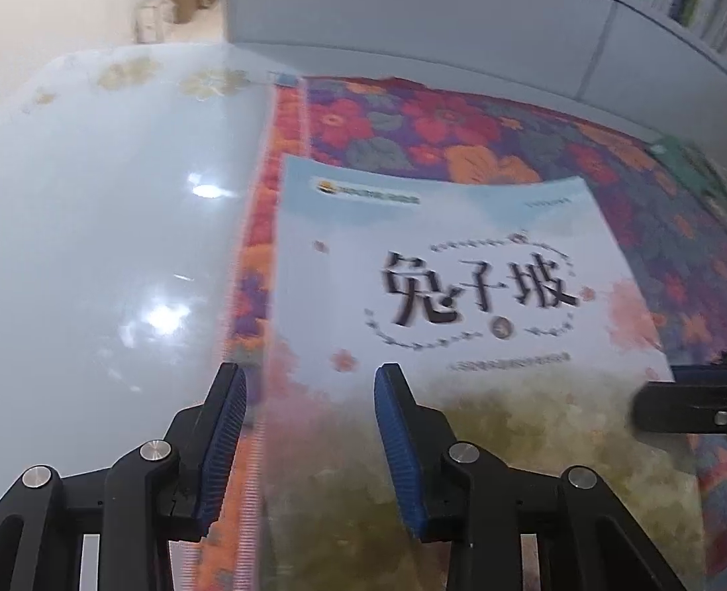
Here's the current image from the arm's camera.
Is the spot at pixel 100,53 nearer the camera than the spot at pixel 304,244, or is it the reverse?
the spot at pixel 304,244
Which one is deeper in the image, the spot at pixel 220,269 or the spot at pixel 157,394?
the spot at pixel 220,269
Could you tell me how far apart the spot at pixel 447,34 and the spot at pixel 396,418 really are?
49.8 cm
Give me the range from the camera to the spot at pixel 447,34.
42.9 cm
Could you estimate how far the spot at pixel 347,425 is from the camera?
12.1 cm
